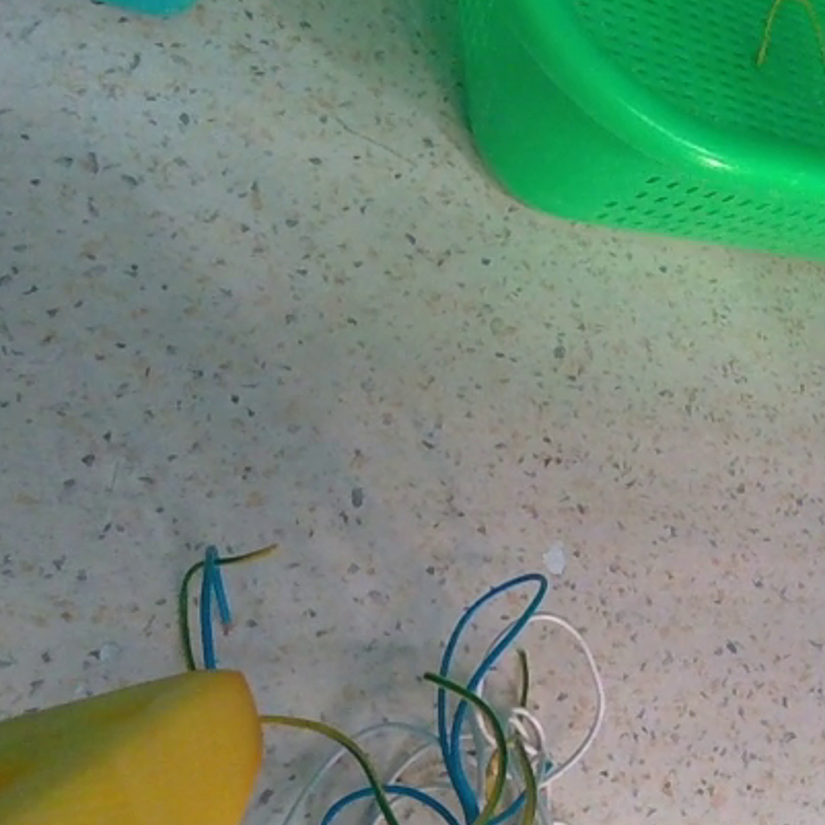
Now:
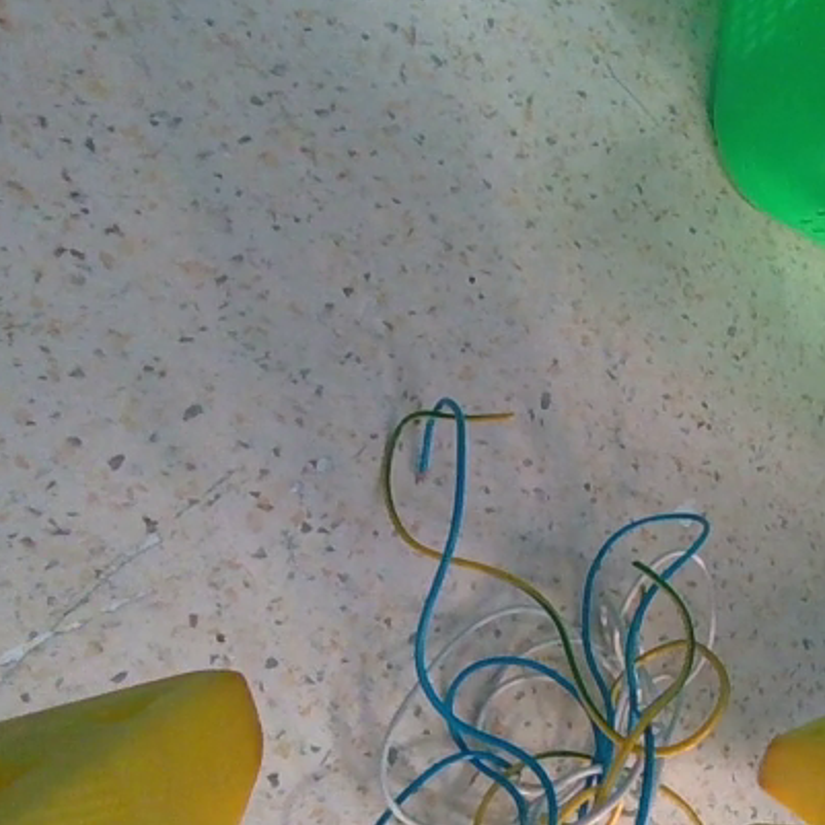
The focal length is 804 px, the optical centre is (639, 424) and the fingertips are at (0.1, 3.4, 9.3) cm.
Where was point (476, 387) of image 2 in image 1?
[271, 510]
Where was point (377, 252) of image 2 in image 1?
[113, 406]
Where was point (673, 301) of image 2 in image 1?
[482, 343]
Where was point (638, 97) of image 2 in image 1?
[384, 142]
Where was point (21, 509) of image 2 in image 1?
out of view
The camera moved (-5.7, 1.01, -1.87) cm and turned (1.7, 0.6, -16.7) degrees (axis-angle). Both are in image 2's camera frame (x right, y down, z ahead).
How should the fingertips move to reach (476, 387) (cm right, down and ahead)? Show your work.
In image 1: (271, 510)
Lens distortion: small
Corrected for the turn = (271, 510) rotated by (-1.7, -0.6, 16.7) degrees = (248, 423)
Disparity in x = 248 − 476 = -228 px
Pixels from centre = 248 − 639 = -391 px
Depth = (focal length × move right − pixels from centre × move ahead) ÷ disparity = (804 × (-5.7) − (-391) × (-1.87)) ÷ (-228) = (-4582.8 − 731.17) ÷ (-228) = -5313.97 ÷ (-228) = 23.3 cm
Right of the camera = (x − centre x) × depth ÷ focal length = (476 − 639) × 23.3 ÷ 804 = -4.7 cm
Down from the camera = (y − centre y) × depth ÷ focal length = (387 − 424) × 23.3 ÷ 804 = -1.1 cm
From the fingertips = (right, down, depth) − fingertips = (-4.7, -1.1, 23.3) − (0.1, 3.4, 9.3) = (-4.8, -4.5, 14.0) cm
Between the fingers? no
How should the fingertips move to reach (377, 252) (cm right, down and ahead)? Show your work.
In image 1: (113, 406)
Lens distortion: small
Corrected for the turn = (113, 406) rotated by (-1.7, -0.6, 16.7) degrees = (127, 277)
Disparity in x = 127 − 377 = -250 px
Pixels from centre = 127 − 639 = -512 px
Depth = (focal length × move right − pixels from centre × move ahead) ÷ disparity = (804 × (-5.7) − (-512) × (-1.87)) ÷ (-250) = (-4582.8 − 957.44) ÷ (-250) = -5540.24 ÷ (-250) = 22.2 cm
Right of the camera = (x − centre x) × depth ÷ focal length = (377 − 639) × 22.2 ÷ 804 = -7.2 cm
Down from the camera = (y − centre y) × depth ÷ focal length = (252 − 424) × 22.2 ÷ 804 = -4.7 cm
From the fingertips = (right, down, depth) − fingertips = (-7.2, -4.7, 22.2) − (0.1, 3.4, 9.3) = (-7.3, -8.1, 12.9) cm
Between the fingers? no
